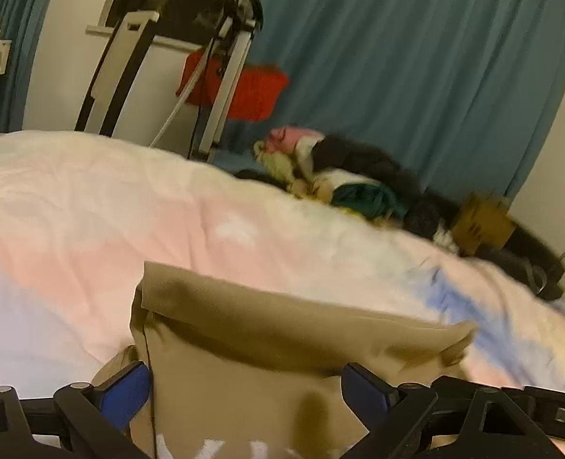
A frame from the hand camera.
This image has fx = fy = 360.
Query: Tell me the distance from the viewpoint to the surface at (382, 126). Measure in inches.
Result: 63.1
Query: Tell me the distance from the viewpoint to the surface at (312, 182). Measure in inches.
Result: 50.5
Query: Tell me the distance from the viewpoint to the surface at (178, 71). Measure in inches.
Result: 57.1
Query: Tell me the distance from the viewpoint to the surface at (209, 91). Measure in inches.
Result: 41.5
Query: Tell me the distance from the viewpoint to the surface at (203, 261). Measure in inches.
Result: 13.6
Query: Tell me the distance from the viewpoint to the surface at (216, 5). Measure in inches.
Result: 56.6
